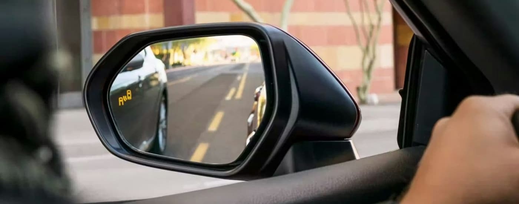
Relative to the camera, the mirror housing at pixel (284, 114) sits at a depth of 564 millimeters.
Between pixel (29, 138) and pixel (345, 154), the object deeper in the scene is pixel (345, 154).
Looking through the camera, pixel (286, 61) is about 563 millimeters away.
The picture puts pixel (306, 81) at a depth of 561 millimeters.
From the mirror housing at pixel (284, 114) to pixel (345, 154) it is 68 millimeters.
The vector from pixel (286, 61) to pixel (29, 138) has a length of 188 millimeters.
